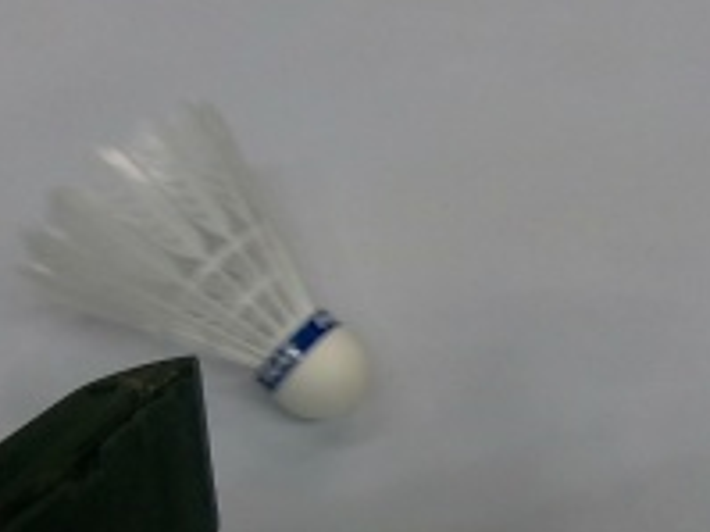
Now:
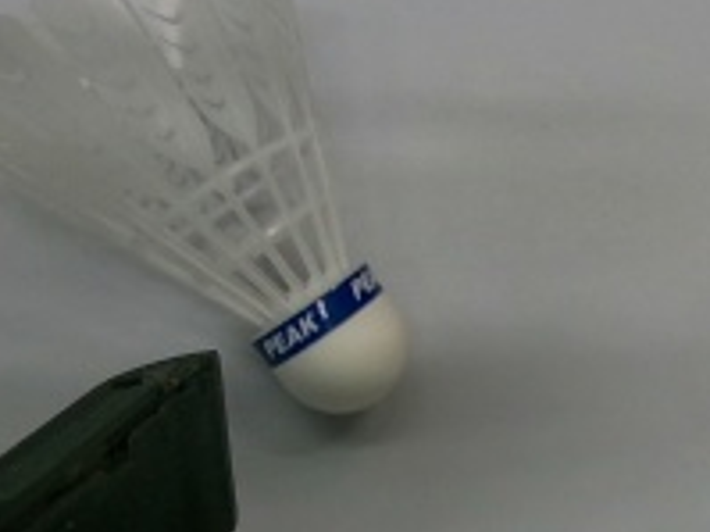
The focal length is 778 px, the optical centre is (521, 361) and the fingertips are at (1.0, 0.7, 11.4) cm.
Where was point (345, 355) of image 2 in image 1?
[320, 371]
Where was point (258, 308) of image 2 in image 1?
[255, 351]
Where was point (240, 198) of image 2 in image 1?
[228, 273]
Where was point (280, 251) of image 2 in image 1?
[261, 305]
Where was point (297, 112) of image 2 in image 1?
[256, 214]
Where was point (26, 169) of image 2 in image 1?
[86, 286]
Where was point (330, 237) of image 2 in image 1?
[295, 292]
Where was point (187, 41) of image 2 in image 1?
[177, 180]
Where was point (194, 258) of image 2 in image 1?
[207, 324]
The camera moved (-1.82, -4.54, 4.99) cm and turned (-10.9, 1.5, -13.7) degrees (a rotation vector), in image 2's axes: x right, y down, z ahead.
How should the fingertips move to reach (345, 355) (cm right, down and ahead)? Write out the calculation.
In image 1: (320, 371)
Lens distortion: small
Without the rotation = (320, 371) rotated by (10.9, -1.5, 13.7) degrees = (315, 170)
Parallax in y = 170 - 355 = -185 px
Pixels from centre = 170 - 361 = -191 px
Depth = (focal length * move down - pixels from centre * move ahead) / parallax = (778 * (-4.54) - (-191) * 4.99) / (-185) = (-3532.12 - (-953.09)) / (-185) = -2579.03 / (-185) = 13.9 cm
Right of the camera = (x - centre x) * depth / focal length = (345 - 521) * 13.9 / 778 = -3.1 cm
Down from the camera = (y - centre y) * depth / focal length = (355 - 361) * 13.9 / 778 = -0.1 cm
Offset = (right, down, depth) - fingertips = (-3.1, -0.1, 13.9) - (1.0, 0.7, 11.4) = (-4.1, -0.8, 2.5) cm
Between the fingers? no
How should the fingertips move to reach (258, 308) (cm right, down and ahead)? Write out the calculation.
In image 1: (255, 351)
Lens distortion: small
Without the rotation = (255, 351) rotated by (10.9, -1.5, 13.7) degrees = (253, 133)
Parallax in y = 133 - 308 = -175 px
Pixels from centre = 133 - 361 = -228 px
Depth = (focal length * move down - pixels from centre * move ahead) / parallax = (778 * (-4.54) - (-228) * 4.99) / (-175) = (-3532.12 - (-1137.72)) / (-175) = -2394.4 / (-175) = 13.7 cm
Right of the camera = (x - centre x) * depth / focal length = (258 - 521) * 13.7 / 778 = -4.6 cm
Down from the camera = (y - centre y) * depth / focal length = (308 - 361) * 13.7 / 778 = -0.9 cm
Offset = (right, down, depth) - fingertips = (-4.6, -0.9, 13.7) - (1.0, 0.7, 11.4) = (-5.6, -1.6, 2.3) cm
Between the fingers? no
